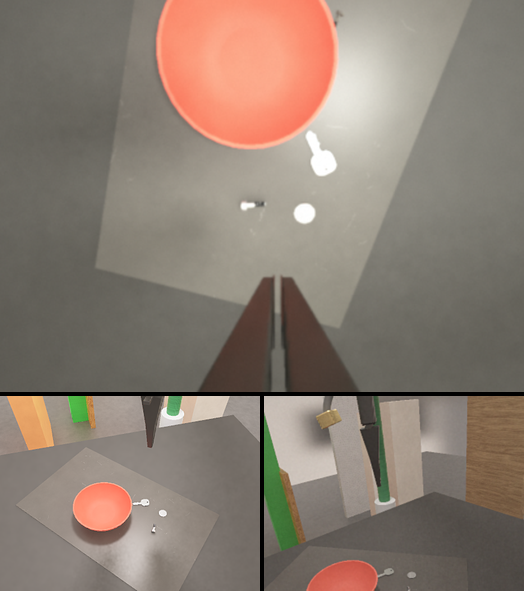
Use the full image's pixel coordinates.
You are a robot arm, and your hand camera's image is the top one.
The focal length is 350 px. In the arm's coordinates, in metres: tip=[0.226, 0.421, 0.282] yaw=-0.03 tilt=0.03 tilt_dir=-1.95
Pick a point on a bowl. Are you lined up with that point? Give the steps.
Bowl: at (247, 49)
Spot straight below the gripper: (279, 167)
Error right in the picture ≈ -0.031 m
Error up in the picture ≈ 0.114 m
Picture right, in the arm's axes = (cos(yaw), sin(yaw)) = (cos(-0.03), sin(-0.03)) = (1.000, -0.030)
Picture up, in the arm's axes = (-sin(yaw), cos(yaw)) = (0.030, 1.000)
Move = error right * picture right + error up * picture up = -0.031 * (1.000, -0.030) + 0.114 * (0.030, 1.000) = (-0.028, 0.115) m
Target = tip + move = (0.226, 0.421) + (-0.028, 0.115) = (0.198, 0.536) m
Length of the move = sqrt((-0.028)^2 + 0.115^2) = 0.118 m
Lined up (within 0.02 m)? 0.118 >= 0.02, so no
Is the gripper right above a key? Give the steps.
Key: at (320, 157)
Spot straight below the gripper: (279, 167)
Error right in the picture ≈ 0.043 m
Error up in the picture ≈ 0.011 m
Picture right, in the arm's axes = (cos(yaw), sin(yaw)) = (cos(-0.03), sin(-0.03)) = (1.000, -0.030)
Picture up, in the arm's axes = (-sin(yaw), cos(yaw)) = (0.030, 1.000)
Move = error right * picture right + error up * picture up = 0.043 * (1.000, -0.030) + 0.011 * (0.030, 1.000) = (0.043, 0.010) m
Target = tip + move = (0.226, 0.421) + (0.043, 0.010) = (0.269, 0.431) m
Length of the move = sqrt(0.043^2 + 0.010^2) = 0.044 m
Lined up (within 0.02 m)? 0.044 >= 0.02, so no
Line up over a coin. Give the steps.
Coin: at (304, 212)
Spot straight below the gripper: (279, 167)
Error right in the picture ≈ 0.029 m
Error up in the picture ≈ -0.051 m
Picture right, in the arm's axes = (cos(yaw), sin(yaw)) = (cos(-0.03), sin(-0.03)) = (1.000, -0.030)
Picture up, in the arm's axes = (-sin(yaw), cos(yaw)) = (0.030, 1.000)
Move = error right * picture right + error up * picture up = 0.029 * (1.000, -0.030) + (-0.051) * (0.030, 1.000) = (0.027, -0.052) m
Target = tip + move = (0.226, 0.421) + (0.027, -0.052) = (0.253, 0.369) m
Length of the move = sqrt(0.027^2 + (-0.052)^2) = 0.059 m
Lined up already (within 0.02 m)? 0.059 >= 0.02, so no
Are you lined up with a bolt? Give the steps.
Bolt: at (251, 205)
Spot straight below the gripper: (279, 167)
Error right in the picture ≈ -0.031 m
Error up in the picture ≈ -0.040 m
Picture right, in the arm's axes = (cos(yaw), sin(yaw)) = (cos(-0.03), sin(-0.03)) = (1.000, -0.030)
Picture up, in the arm's axes = (-sin(yaw), cos(yaw)) = (0.030, 1.000)
Move = error right * picture right + error up * picture up = -0.031 * (1.000, -0.030) + (-0.040) * (0.030, 1.000) = (-0.032, -0.039) m
Target = tip + move = (0.226, 0.421) + (-0.032, -0.039) = (0.194, 0.382) m
Length of the move = sqrt((-0.032)^2 + (-0.039)^2) = 0.050 m
Lined up (within 0.02 m)? 0.050 >= 0.02, so no
